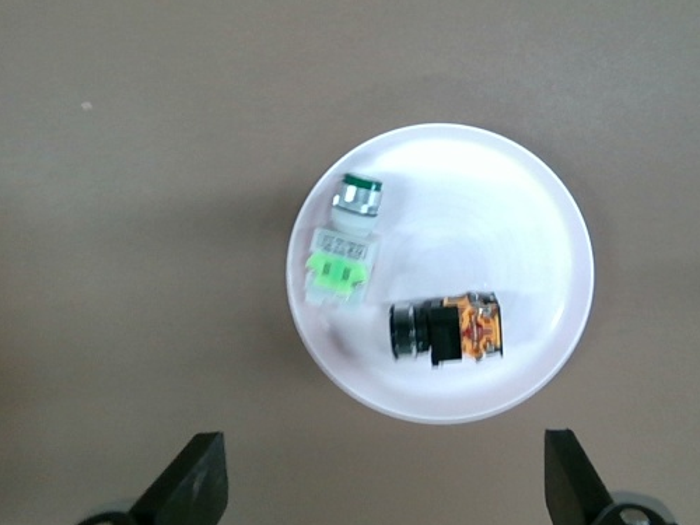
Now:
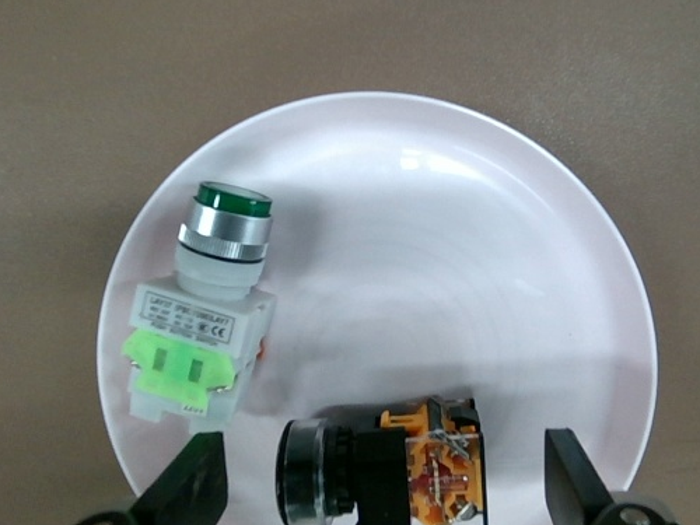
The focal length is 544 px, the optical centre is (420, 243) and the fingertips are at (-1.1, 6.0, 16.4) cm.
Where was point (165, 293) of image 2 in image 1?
[331, 232]
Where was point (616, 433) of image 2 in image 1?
[572, 310]
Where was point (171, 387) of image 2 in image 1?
[332, 283]
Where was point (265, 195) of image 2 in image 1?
[378, 179]
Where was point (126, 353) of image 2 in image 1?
[308, 265]
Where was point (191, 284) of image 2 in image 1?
[342, 228]
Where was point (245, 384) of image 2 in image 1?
[367, 284]
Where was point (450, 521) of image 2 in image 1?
[482, 351]
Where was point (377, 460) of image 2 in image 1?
[443, 320]
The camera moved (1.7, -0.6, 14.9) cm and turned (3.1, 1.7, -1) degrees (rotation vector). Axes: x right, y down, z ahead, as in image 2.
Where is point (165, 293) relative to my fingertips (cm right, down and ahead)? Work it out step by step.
Same point in image 1: (331, 232)
Lens distortion: small
Without the rotation = (331, 232) rotated by (-3.1, -1.7, 1) degrees = (314, 260)
Parallax in x = 314 - 165 = 149 px
Pixels from centre = 314 - 420 = -106 px
Depth = (focal length · move right - pixels from centre · move ahead) / parallax = (544 · 1.7 - (-106) · 14.9) / 149 = (924.8 - (-1579.4)) / 149 = 2504.2 / 149 = 16.8 cm
Right of the camera = (x - centre x) · depth / focal length = (165 - 420) · 16.8 / 544 = -7.9 cm
Down from the camera = (y - centre y) · depth / focal length = (293 - 243) · 16.8 / 544 = 1.5 cm
From the fingertips = (right, down, depth) - fingertips = (-7.9, 1.5, 16.8) - (-1.1, 6.0, 16.4) = (-6.8, -4.5, 0.4) cm
Would the fingertips close on that exact spot? no
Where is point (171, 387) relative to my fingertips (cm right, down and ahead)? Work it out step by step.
Same point in image 1: (332, 283)
Lens distortion: small
Without the rotation = (332, 283) rotated by (-3.1, -1.7, 1) degrees = (314, 311)
Parallax in x = 314 - 171 = 143 px
Pixels from centre = 314 - 420 = -106 px
Depth = (focal length · move right - pixels from centre · move ahead) / parallax = (544 · 1.7 - (-106) · 14.9) / 143 = (924.8 - (-1579.4)) / 143 = 2504.2 / 143 = 17.5 cm
Right of the camera = (x - centre x) · depth / focal length = (171 - 420) · 17.5 / 544 = -8.0 cm
Down from the camera = (y - centre y) · depth / focal length = (387 - 243) · 17.5 / 544 = 4.6 cm
From the fingertips = (right, down, depth) - fingertips = (-8.0, 4.6, 17.5) - (-1.1, 6.0, 16.4) = (-6.9, -1.4, 1.1) cm
Would the fingertips close on that exact spot? no
